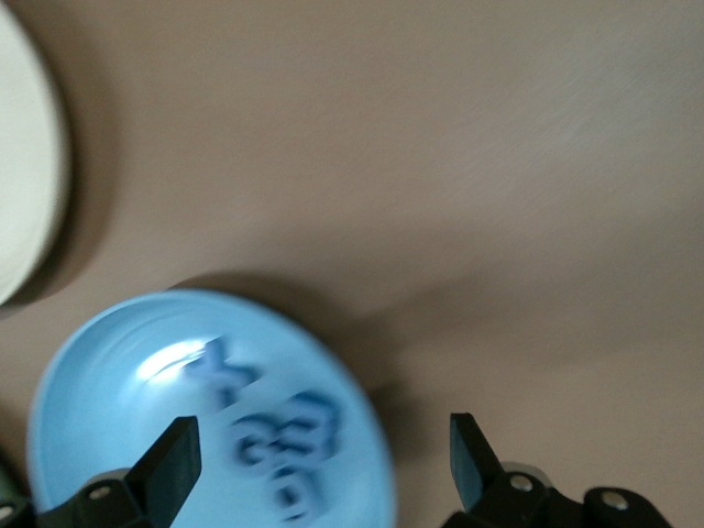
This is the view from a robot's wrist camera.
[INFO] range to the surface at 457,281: 205 millimetres
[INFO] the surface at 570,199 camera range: 191 millimetres
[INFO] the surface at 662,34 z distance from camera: 176 millimetres
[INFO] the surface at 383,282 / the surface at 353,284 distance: 15 millimetres
